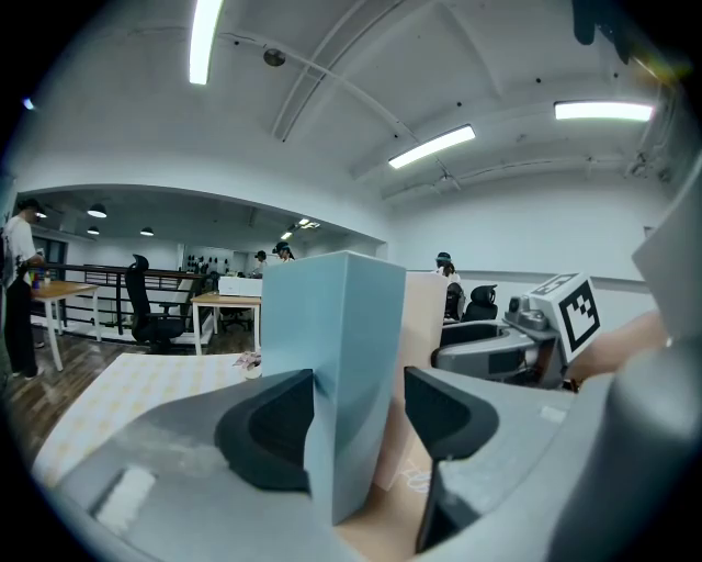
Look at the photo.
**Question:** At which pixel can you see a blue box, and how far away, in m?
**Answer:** (329, 329), 0.09 meters

